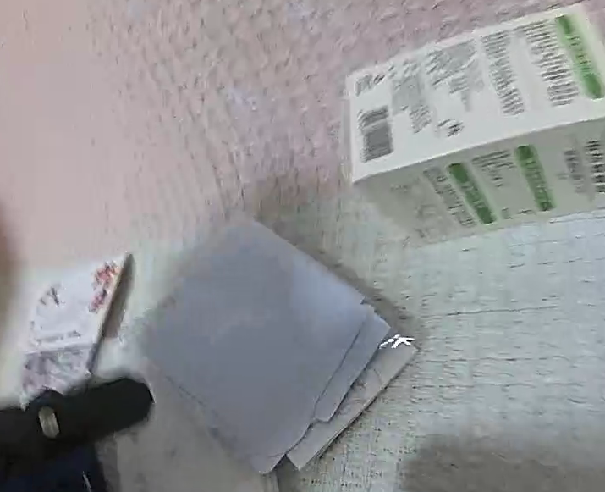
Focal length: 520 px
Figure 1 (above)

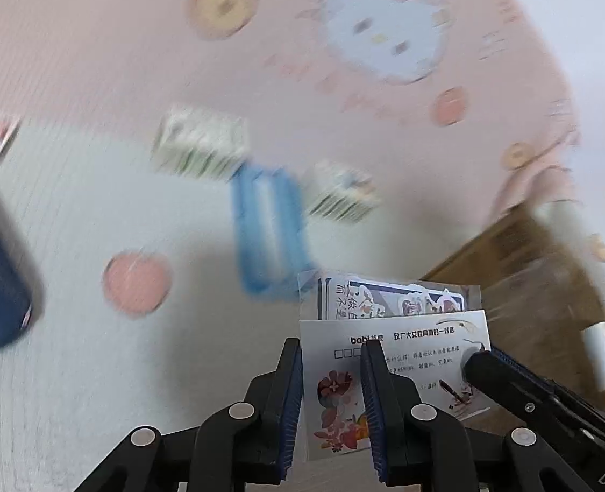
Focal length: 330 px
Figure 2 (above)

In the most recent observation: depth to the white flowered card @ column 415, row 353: 14.5 cm
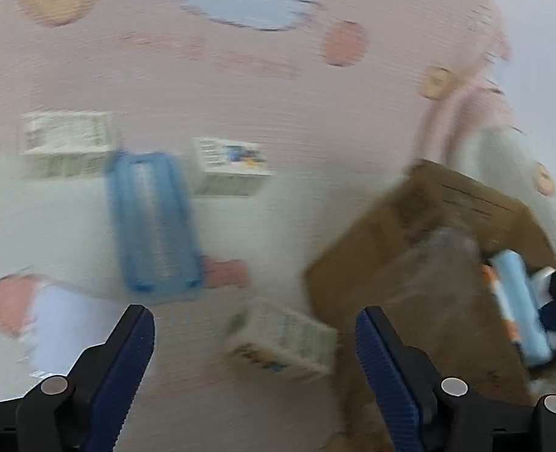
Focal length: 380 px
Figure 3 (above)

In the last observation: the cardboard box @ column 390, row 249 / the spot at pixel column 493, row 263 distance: 22.3 cm
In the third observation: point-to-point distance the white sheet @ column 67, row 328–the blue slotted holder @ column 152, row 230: 12.1 cm
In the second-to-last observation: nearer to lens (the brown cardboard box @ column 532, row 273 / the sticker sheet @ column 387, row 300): the sticker sheet
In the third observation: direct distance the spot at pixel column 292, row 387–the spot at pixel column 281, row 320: 7.1 cm
